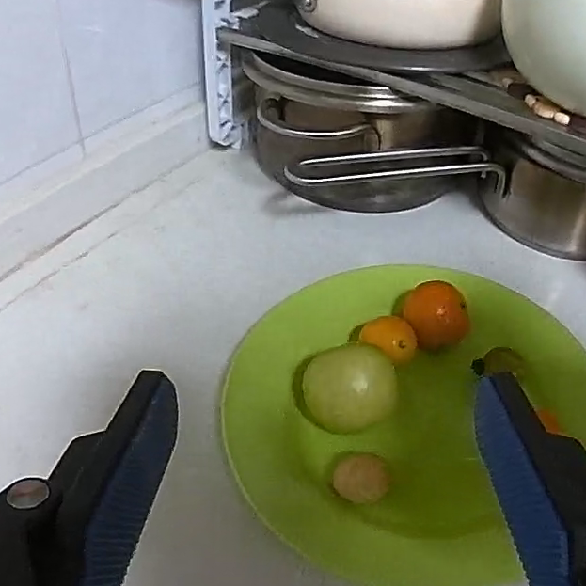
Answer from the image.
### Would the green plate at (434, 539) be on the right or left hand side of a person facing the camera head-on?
Left

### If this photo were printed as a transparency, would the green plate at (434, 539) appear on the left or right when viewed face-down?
Left

